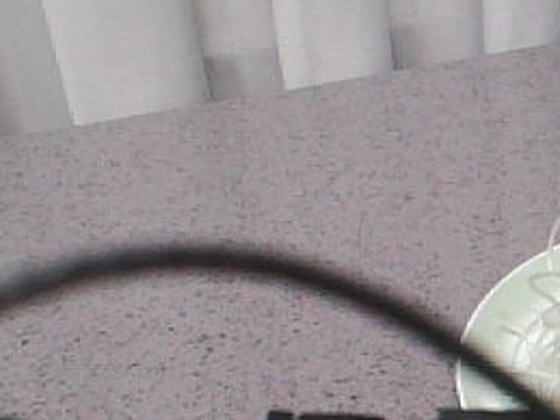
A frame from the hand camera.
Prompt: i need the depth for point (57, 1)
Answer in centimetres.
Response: Approximately 63.0 centimetres

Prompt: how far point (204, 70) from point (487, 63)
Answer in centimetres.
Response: Approximately 17.8 centimetres

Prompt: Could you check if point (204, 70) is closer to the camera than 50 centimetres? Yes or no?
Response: No

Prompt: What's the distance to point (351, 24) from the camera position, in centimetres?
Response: Approximately 65.6 centimetres

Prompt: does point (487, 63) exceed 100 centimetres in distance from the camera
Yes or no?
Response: No

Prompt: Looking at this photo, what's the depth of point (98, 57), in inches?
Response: Approximately 25.6 inches

